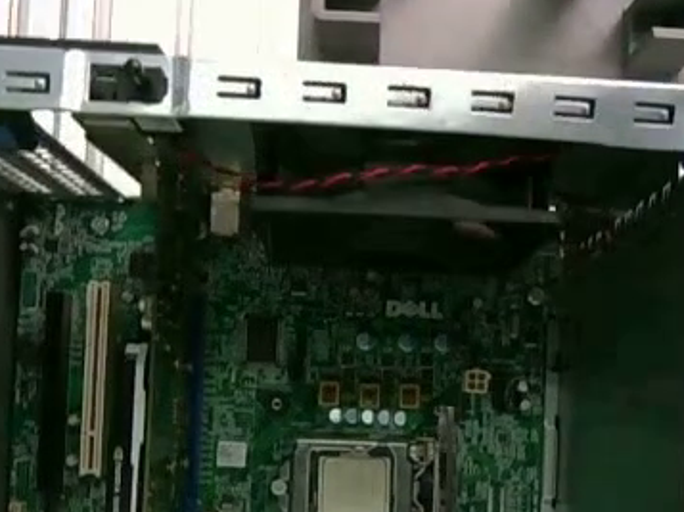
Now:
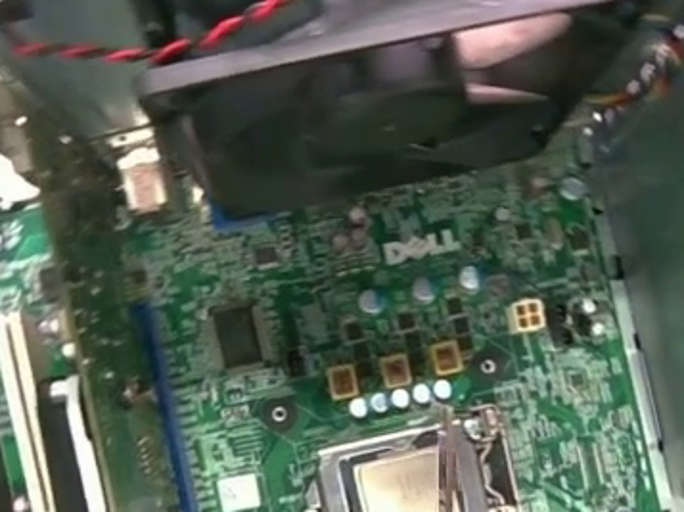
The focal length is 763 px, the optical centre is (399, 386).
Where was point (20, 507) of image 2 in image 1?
[72, 421]
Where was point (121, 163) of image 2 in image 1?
[213, 196]
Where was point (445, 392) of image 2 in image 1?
[401, 420]
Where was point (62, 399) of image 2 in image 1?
[133, 357]
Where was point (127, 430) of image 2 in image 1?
[169, 389]
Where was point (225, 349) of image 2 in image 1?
[249, 346]
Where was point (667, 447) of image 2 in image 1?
[558, 506]
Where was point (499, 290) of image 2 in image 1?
[461, 357]
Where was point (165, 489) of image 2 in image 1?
[181, 437]
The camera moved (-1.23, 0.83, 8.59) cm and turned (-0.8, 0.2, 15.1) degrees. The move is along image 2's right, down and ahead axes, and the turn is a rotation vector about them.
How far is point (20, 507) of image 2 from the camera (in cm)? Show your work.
In image 1: (72, 421)
Lens distortion: small
Corrected for the turn = (72, 421) rotated by (0.8, -0.2, -15.1) degrees = (88, 495)
Shift in x = 88 - 20 = 68 px
Pixels from centre = 88 - 399 = -311 px
Depth = (focal length * move right - pixels from centre * move ahead) / shift = (763 * (-1.23) - (-311) * 8.59) / 68 = (-938.49 - (-2671.49)) / 68 = 1733 / 68 = 25.5 cm
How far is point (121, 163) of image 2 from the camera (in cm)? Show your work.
In image 1: (213, 196)
Lens distortion: small
Corrected for the turn = (213, 196) rotated by (0.8, -0.2, -15.1) degrees = (165, 240)
Shift in y = 240 - 163 = 77 px
Pixels from centre = 240 - 386 = -146 px
Depth = (focal length * move down - pixels from centre * move ahead) / shift = (763 * 0.83 - (-146) * 8.59) / 77 = (633.29 - (-1254.14)) / 77 = 1887.43 / 77 = 24.5 cm
